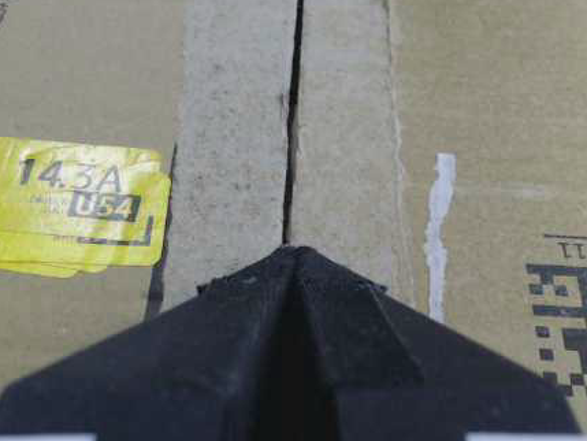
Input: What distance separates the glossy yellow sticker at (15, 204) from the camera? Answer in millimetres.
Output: 182 millimetres
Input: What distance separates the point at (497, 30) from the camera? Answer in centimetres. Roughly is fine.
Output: 21 centimetres
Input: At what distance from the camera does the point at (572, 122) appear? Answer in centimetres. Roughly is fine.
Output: 20 centimetres
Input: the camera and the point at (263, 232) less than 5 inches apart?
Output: no
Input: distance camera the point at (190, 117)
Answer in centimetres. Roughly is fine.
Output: 19 centimetres
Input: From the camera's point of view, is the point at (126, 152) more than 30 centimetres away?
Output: no
